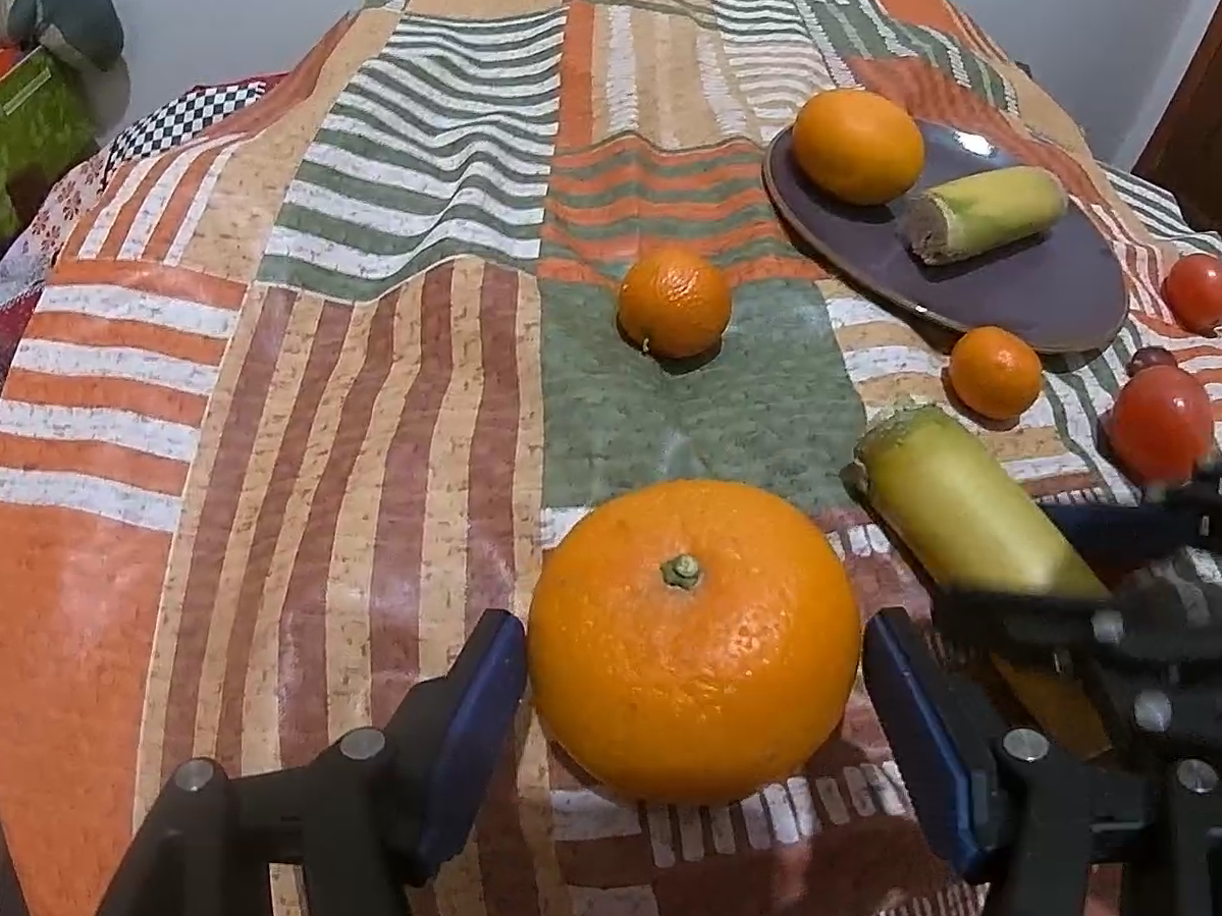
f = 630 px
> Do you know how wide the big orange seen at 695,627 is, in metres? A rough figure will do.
I'd say 0.06 m.
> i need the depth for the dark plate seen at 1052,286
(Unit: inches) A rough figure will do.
About 11 in.
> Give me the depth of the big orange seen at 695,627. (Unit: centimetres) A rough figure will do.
Depth: 10 cm.
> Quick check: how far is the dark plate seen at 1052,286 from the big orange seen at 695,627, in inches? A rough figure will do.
Best guess: 10 in.
